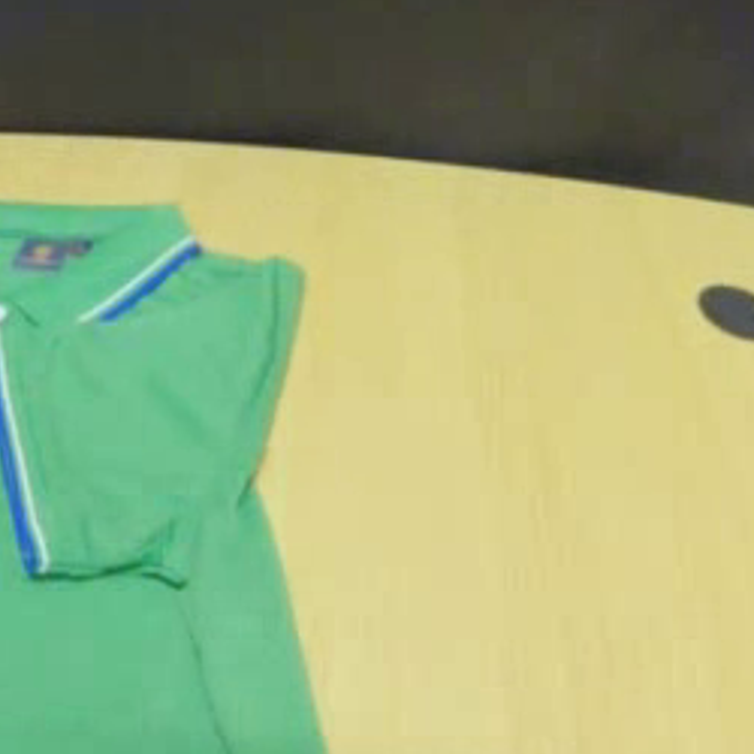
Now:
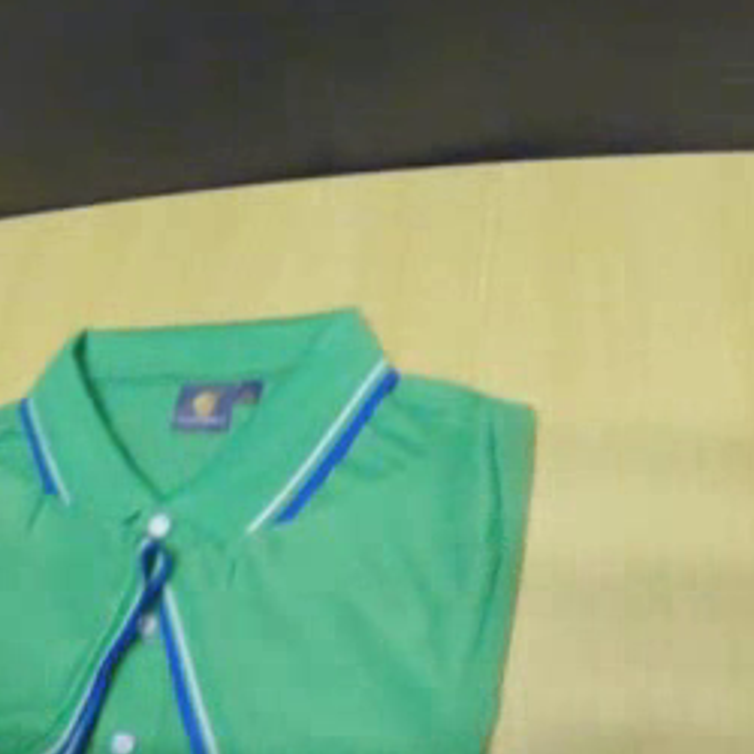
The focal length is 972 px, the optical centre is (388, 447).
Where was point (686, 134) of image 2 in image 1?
[435, 146]
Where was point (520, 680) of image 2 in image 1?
[279, 444]
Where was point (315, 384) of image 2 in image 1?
[133, 244]
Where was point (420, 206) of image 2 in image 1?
[225, 166]
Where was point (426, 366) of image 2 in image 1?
[223, 248]
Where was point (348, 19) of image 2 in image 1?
[220, 9]
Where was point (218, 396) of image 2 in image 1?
[54, 248]
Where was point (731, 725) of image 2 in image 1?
[452, 475]
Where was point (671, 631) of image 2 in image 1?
[402, 415]
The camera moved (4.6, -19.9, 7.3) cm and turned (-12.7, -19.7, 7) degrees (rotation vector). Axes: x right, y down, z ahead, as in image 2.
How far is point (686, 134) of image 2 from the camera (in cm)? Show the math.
Match in image 1: (435, 146)
Lens distortion: too large to triangulate
Depth by eye ≈ 45.6 cm
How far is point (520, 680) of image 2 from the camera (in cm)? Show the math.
Match in image 1: (279, 444)
Lens distortion: too large to triangulate
Depth by eye ≈ 33.7 cm
